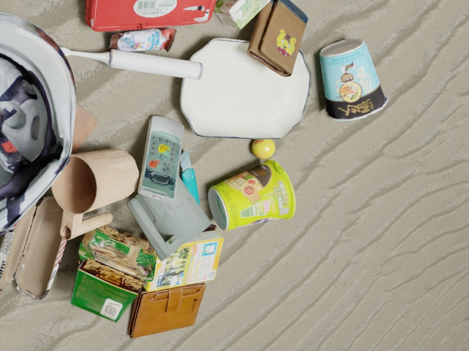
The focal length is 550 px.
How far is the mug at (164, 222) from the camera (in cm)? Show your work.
Endpoints: (137, 194), (177, 250)
Actual size ~ 10.6 cm
Size in pixels = sqrt((177 - 137)**2 + (250 - 194)**2) = 69 px
Depth = focal length * actual size / size in pixels = 550 * 10.6 / 69 = 84.5 cm
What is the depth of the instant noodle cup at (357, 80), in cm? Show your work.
Endpoints: (333, 42), (362, 118)
Actual size ~ 14.4 cm
Size in pixels = sqrt((362 - 333)**2 + (118 - 42)**2) = 81 px
Depth = focal length * actual size / size in pixels = 550 * 14.4 / 81 = 97.8 cm
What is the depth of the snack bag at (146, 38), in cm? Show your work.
Endpoints: (110, 39), (174, 39)
Actual size ~ 9.3 cm
Size in pixels = 174 - 110 = 64 px
Depth = focal length * actual size / size in pixels = 550 * 9.3 / 64 = 79.9 cm
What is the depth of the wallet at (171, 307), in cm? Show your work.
Endpoints: (129, 336), (205, 285)
Actual size ~ 16.4 cm
Size in pixels = sqrt((205 - 129)**2 + (336 - 285)**2) = 92 px
Depth = focal length * actual size / size in pixels = 550 * 16.4 / 92 = 98.0 cm
